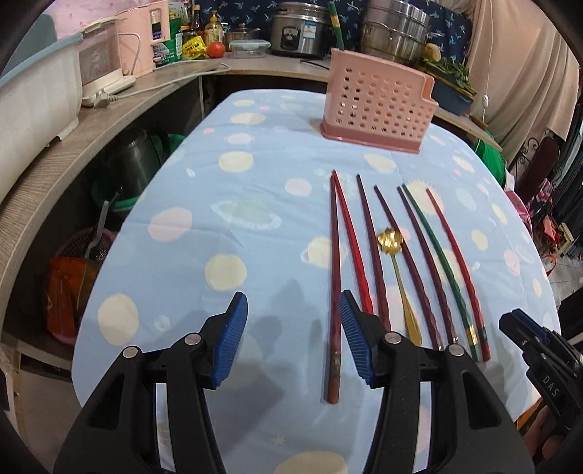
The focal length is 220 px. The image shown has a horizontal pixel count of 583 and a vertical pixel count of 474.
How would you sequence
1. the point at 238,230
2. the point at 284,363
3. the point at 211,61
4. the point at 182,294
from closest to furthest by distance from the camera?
the point at 284,363, the point at 182,294, the point at 238,230, the point at 211,61

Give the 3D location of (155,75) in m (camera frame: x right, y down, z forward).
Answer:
(-0.362, -0.425, 0.390)

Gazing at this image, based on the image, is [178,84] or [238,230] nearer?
[238,230]

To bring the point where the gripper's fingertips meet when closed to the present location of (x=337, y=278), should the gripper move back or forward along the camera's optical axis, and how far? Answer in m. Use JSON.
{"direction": "forward", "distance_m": 0.050}

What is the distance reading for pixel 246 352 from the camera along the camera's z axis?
140mm

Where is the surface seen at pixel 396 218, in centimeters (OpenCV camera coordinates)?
(11.8, -2.1, 23.3)

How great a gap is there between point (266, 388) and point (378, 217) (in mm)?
195

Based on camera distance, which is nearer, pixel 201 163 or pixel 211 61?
pixel 201 163

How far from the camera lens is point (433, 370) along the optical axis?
0.060 meters

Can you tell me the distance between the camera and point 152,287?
0.159 meters

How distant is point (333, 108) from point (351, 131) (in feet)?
0.158

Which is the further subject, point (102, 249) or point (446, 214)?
point (102, 249)

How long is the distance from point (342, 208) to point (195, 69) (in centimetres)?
50.2

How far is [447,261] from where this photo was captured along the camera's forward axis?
20.3 cm

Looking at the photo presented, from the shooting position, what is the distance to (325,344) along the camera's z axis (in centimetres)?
14.9

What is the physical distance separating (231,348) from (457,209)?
0.327m

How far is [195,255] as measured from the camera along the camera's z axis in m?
0.182

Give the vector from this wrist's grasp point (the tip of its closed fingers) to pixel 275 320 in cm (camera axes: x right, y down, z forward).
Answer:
(-1.2, 2.7, 2.7)

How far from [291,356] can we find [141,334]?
118 millimetres

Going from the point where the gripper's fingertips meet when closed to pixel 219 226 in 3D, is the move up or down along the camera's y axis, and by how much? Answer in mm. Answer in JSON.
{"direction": "up", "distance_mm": 44}

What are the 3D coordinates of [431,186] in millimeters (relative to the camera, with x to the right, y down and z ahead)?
(206, -74, 281)

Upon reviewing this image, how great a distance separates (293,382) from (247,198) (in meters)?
0.178

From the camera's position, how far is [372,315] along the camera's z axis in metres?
0.093

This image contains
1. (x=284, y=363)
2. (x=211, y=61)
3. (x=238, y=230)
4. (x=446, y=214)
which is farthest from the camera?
(x=211, y=61)

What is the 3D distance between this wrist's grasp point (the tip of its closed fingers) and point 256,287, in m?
0.050

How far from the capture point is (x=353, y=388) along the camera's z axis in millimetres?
129

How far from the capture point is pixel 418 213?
24.1 cm
